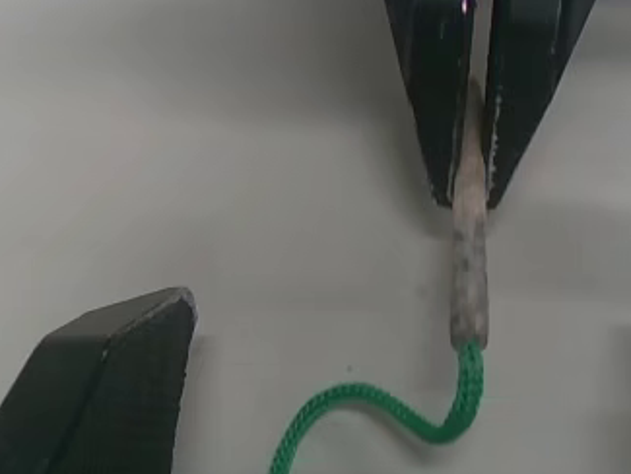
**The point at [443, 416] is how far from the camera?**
10.1 cm

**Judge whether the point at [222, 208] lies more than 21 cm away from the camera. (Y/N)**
N

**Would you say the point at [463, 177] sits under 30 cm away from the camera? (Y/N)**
Y

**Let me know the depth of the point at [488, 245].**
11.4 cm

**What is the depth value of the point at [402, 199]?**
11.9 cm

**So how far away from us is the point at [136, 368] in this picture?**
7.9 cm

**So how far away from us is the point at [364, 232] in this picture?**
11.6 cm

